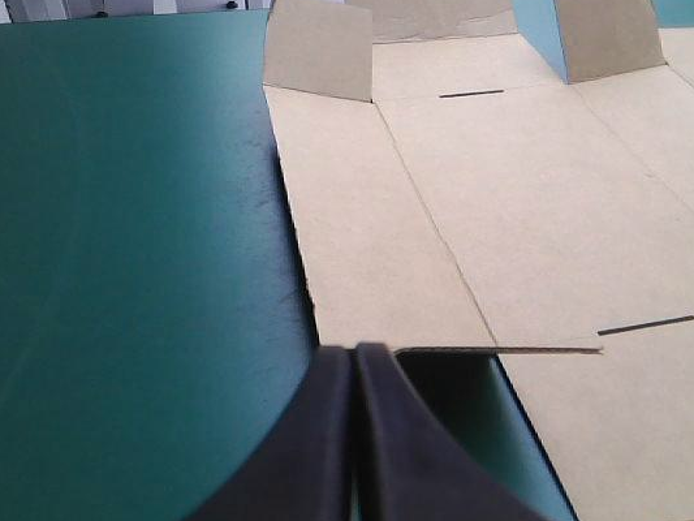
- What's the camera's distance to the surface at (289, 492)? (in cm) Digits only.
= 7.3
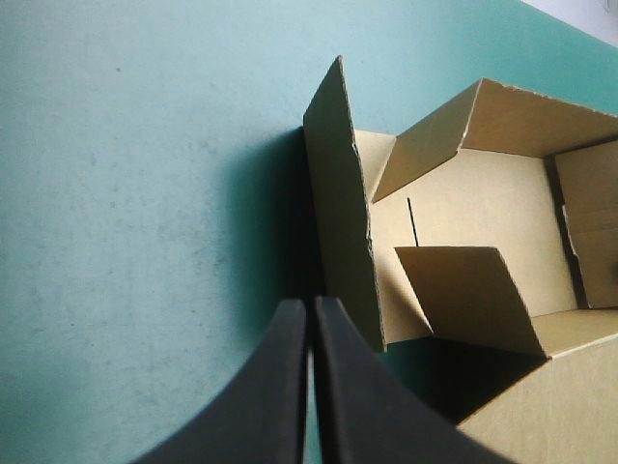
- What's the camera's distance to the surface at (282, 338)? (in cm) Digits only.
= 9.4
